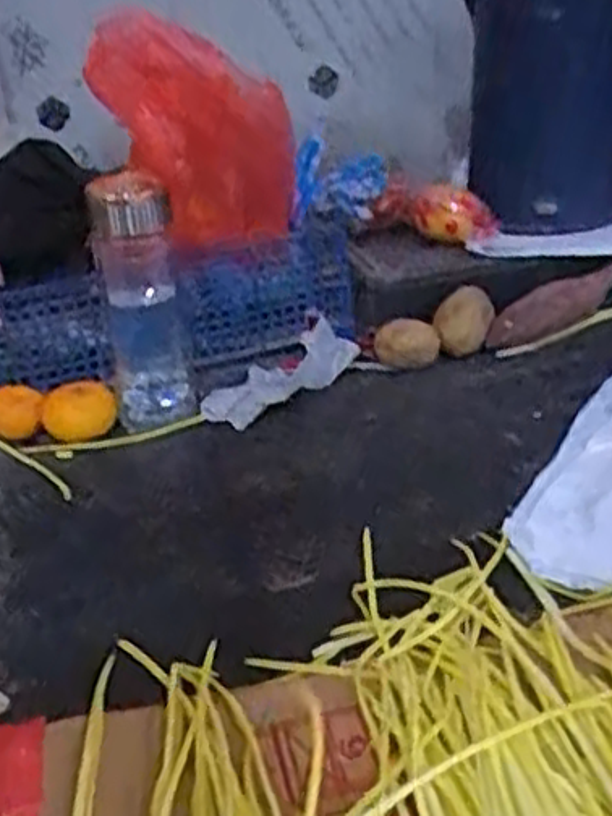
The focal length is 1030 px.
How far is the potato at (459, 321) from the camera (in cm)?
87.3
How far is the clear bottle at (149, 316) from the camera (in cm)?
83.3
